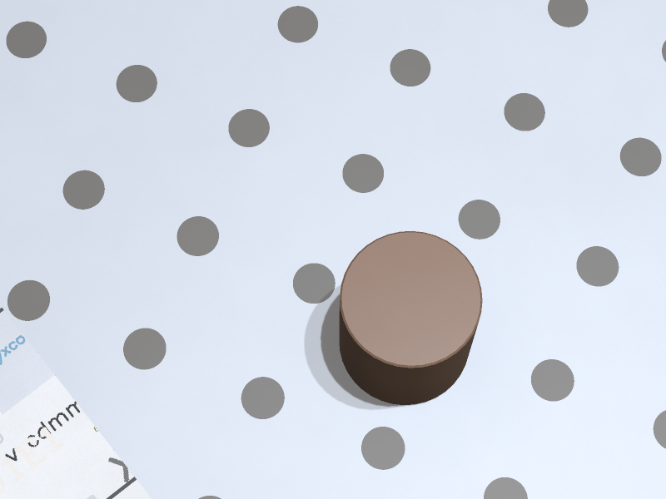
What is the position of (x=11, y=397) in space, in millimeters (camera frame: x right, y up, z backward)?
(-116, -54, -623)

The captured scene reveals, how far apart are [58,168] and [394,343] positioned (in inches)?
6.30

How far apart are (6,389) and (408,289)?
0.156m

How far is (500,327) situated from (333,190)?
8.1 centimetres

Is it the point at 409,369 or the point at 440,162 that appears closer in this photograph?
the point at 409,369

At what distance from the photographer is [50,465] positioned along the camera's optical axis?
24.23 inches

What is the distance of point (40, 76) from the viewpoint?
2.173ft

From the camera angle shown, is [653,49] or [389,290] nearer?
[389,290]

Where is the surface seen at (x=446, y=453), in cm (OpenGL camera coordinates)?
(4.1, -7.3, -61.7)

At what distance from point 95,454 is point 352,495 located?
93 mm

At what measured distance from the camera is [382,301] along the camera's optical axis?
1.887ft

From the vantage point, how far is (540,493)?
0.613m

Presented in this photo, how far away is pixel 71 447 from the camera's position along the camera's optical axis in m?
0.618

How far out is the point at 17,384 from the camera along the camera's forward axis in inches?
24.59

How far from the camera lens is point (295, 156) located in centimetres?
65.2

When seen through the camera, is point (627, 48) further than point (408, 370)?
Yes

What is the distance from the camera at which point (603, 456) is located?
0.617m
